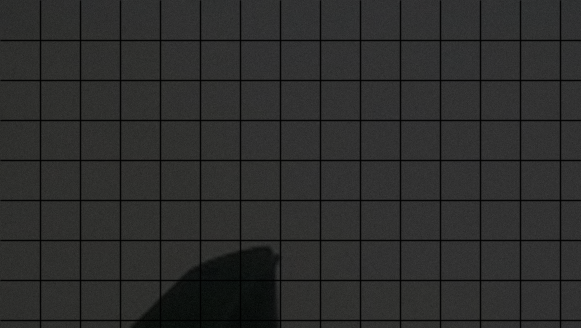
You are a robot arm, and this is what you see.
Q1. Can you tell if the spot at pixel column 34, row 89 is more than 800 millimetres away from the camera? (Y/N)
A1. N

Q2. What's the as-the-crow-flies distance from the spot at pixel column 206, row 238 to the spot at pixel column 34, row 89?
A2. roughly 126 millimetres

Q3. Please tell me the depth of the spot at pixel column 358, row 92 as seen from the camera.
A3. roughly 339 millimetres

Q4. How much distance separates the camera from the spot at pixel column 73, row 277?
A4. roughly 250 millimetres

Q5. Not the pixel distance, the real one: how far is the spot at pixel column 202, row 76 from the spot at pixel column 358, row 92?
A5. roughly 72 millimetres

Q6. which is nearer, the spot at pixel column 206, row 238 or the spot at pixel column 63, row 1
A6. the spot at pixel column 206, row 238

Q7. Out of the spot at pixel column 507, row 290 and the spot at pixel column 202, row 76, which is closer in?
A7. the spot at pixel column 507, row 290

